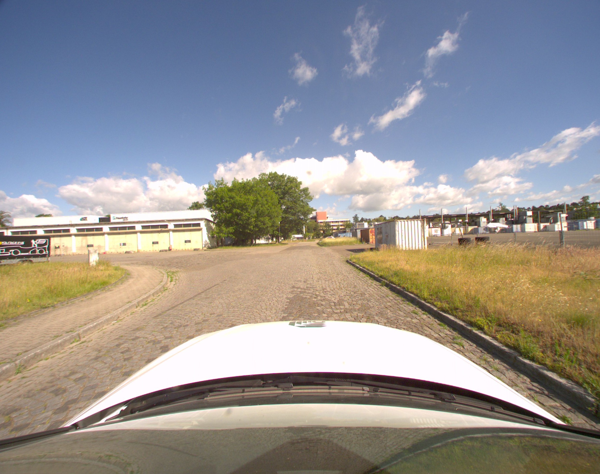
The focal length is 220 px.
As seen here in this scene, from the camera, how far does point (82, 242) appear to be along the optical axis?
40848 millimetres

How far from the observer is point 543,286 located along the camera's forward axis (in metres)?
4.49

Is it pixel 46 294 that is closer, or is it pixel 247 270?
pixel 46 294

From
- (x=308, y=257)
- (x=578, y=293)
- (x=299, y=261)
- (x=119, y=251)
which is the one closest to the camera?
(x=578, y=293)

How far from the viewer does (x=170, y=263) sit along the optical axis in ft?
57.2

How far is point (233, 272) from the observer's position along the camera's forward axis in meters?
11.0

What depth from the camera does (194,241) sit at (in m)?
40.5

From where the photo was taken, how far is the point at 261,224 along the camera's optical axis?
41.8 meters

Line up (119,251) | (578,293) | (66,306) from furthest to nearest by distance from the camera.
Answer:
1. (119,251)
2. (66,306)
3. (578,293)

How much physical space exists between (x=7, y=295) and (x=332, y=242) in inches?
1449

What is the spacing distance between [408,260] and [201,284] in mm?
8136

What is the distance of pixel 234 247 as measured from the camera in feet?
139

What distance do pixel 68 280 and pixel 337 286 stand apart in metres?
8.54

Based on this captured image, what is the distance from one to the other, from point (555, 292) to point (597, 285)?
1061mm

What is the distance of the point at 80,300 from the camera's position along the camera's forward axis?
617 cm

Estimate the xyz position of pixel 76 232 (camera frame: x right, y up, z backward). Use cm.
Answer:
(-4167, 58, -4103)

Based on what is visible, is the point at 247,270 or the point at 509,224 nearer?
the point at 247,270

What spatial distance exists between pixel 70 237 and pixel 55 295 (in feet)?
165

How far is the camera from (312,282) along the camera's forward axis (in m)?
7.53

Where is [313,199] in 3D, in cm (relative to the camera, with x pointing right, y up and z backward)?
(222, 868, -5449)

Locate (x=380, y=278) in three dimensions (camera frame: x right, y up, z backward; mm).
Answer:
(2673, -1458, -7822)

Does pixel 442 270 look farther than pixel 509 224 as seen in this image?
No

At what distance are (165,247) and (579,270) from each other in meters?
47.4
